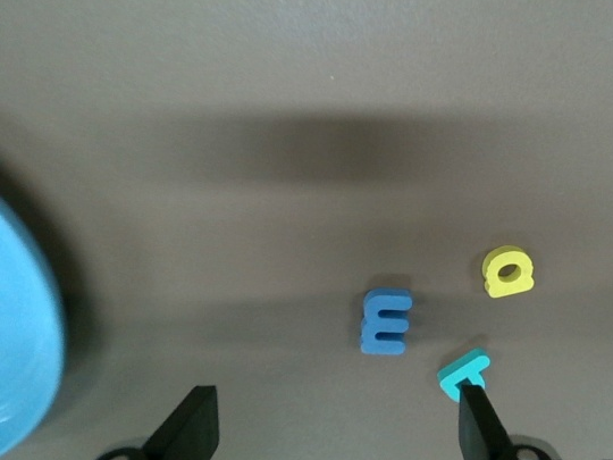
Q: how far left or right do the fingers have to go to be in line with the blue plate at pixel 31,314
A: 14.6 cm left
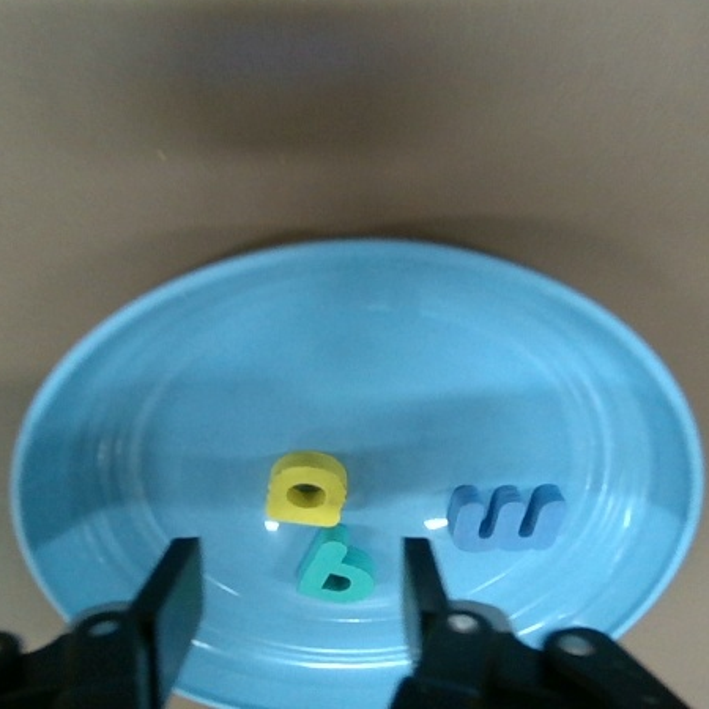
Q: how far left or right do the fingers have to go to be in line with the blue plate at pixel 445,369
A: 4.0 cm right
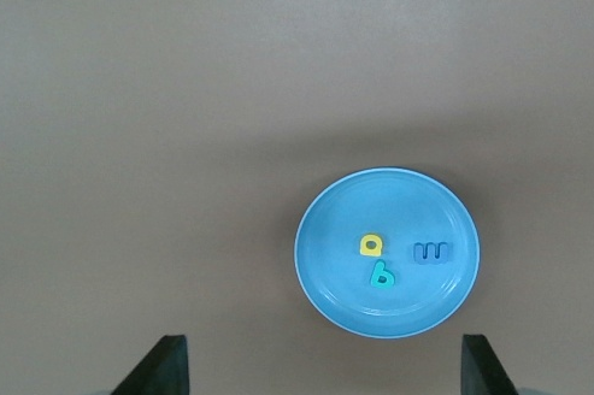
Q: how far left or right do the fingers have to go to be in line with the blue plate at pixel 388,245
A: 4.6 cm right
